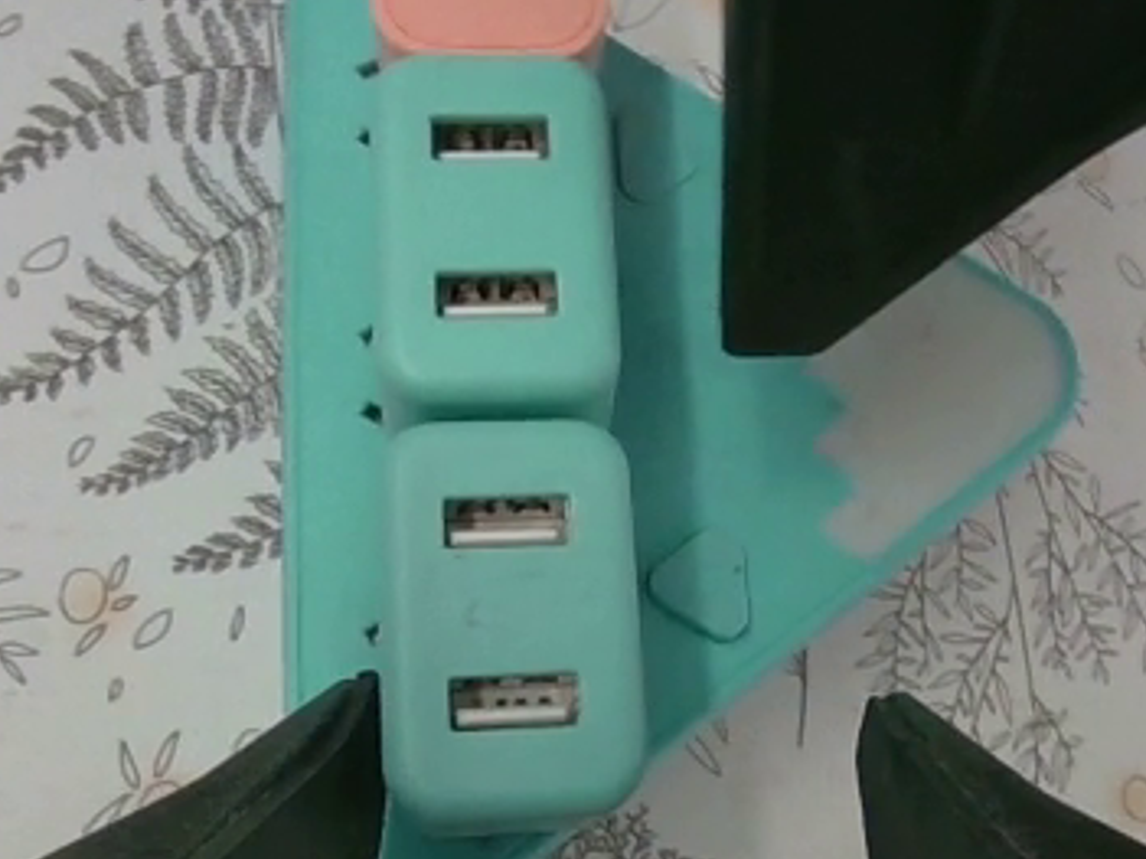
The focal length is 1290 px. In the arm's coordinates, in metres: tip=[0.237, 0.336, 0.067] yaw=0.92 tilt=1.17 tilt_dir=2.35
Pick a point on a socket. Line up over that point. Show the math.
Socket: at (514, 618)
Spot straight below the gripper: (509, 772)
Error right in the picture ≈ -0.018 m
Error up in the picture ≈ 0.005 m
Picture right, in the arm's axes = (cos(yaw), sin(yaw)) = (cos(0.92), sin(0.92)) = (0.606, 0.796)
Picture up, in the arm's axes = (-sin(yaw), cos(yaw)) = (-0.796, 0.606)
Move = error right × picture right + error up × picture up = -0.018 × (0.606, 0.796) + 0.005 × (-0.796, 0.606) = (-0.015, -0.011) m
Target = tip + move = (0.237, 0.336) + (-0.015, -0.011) = (0.222, 0.325) m
Length of the move = √((-0.015)² + (-0.011)²) = 0.019 m
Lined up before moving (within 0.02 m)? 0.019 < 0.02, so yes
